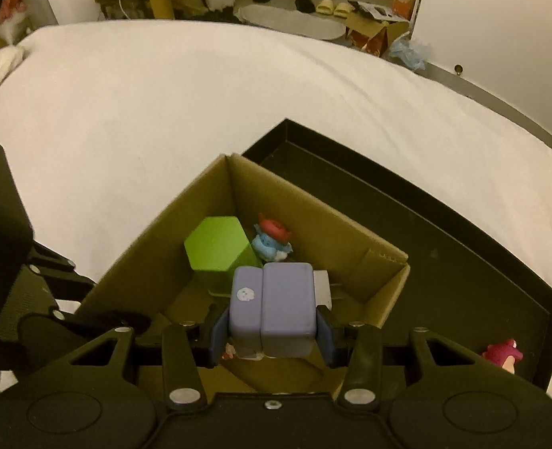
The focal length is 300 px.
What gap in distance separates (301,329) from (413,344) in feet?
0.16

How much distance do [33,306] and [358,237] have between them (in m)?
0.20

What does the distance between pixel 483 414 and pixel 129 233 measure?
33.6 centimetres

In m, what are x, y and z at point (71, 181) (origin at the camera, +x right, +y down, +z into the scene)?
(-0.291, -0.065, 0.346)

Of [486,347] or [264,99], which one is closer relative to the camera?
[486,347]

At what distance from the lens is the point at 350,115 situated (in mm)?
391

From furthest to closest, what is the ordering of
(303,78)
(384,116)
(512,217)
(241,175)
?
(303,78), (384,116), (512,217), (241,175)

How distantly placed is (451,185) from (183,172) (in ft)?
1.11

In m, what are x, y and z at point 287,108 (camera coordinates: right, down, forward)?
(0.016, -0.166, 0.399)

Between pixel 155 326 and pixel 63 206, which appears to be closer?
pixel 155 326

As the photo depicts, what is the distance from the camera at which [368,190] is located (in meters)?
0.33

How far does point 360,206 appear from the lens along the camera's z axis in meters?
0.32

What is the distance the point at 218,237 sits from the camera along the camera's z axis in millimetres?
229

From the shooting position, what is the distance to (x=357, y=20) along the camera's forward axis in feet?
3.69

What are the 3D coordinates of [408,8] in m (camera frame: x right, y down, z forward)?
(0.809, -1.332, 1.317)

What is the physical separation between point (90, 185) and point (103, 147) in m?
0.07

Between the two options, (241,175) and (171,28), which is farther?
(171,28)

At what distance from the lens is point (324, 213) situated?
0.668 feet

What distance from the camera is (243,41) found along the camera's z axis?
0.49m

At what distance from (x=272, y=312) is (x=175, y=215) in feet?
0.41

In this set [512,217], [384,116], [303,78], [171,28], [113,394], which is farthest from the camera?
[171,28]

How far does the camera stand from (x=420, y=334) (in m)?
0.08

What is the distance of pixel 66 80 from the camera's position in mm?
493
